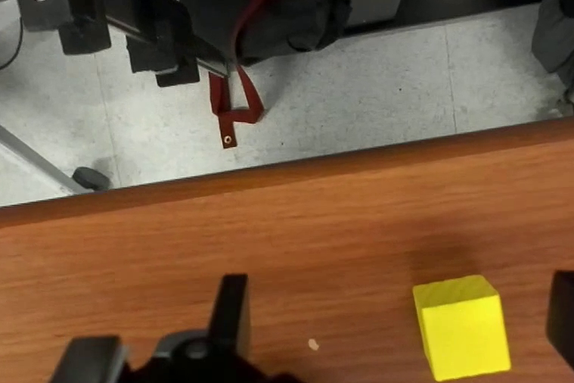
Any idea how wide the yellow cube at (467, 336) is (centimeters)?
3.1 cm

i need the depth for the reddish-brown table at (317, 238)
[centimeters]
23.7 cm

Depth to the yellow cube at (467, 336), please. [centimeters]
21.0 cm

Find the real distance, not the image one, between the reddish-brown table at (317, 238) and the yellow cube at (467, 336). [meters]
0.073 m

